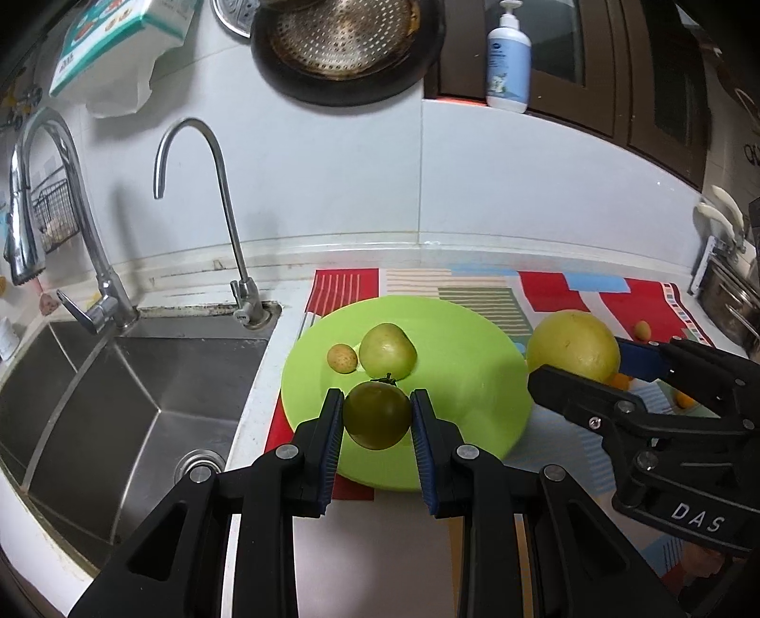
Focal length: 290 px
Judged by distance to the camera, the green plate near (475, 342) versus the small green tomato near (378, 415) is farther.
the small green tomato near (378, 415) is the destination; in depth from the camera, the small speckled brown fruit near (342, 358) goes closer
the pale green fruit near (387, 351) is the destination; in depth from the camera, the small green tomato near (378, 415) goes farther
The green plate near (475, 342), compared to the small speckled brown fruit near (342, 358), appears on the right side in the image.
